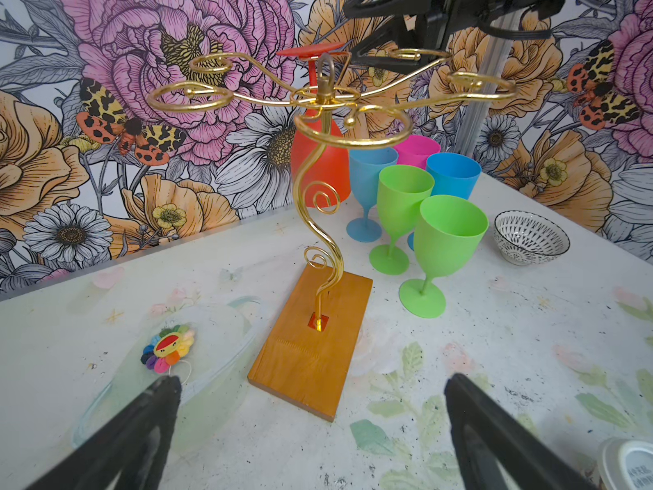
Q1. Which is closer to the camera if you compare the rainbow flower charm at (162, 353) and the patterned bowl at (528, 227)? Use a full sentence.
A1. Of the rainbow flower charm at (162, 353) and the patterned bowl at (528, 227), the shallower in depth is the rainbow flower charm.

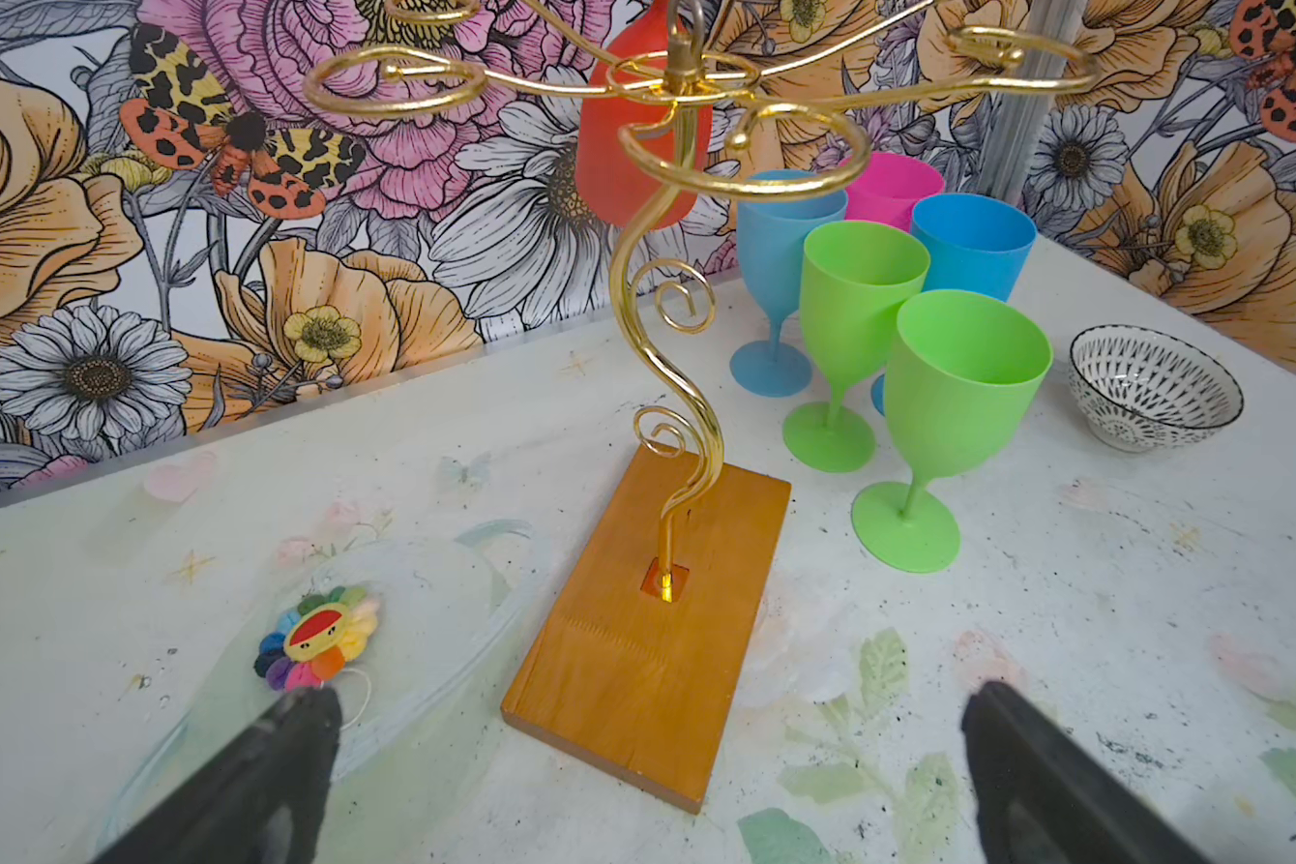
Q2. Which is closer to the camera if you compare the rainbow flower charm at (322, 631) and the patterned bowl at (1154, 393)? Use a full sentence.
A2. Of the rainbow flower charm at (322, 631) and the patterned bowl at (1154, 393), the shallower in depth is the rainbow flower charm.

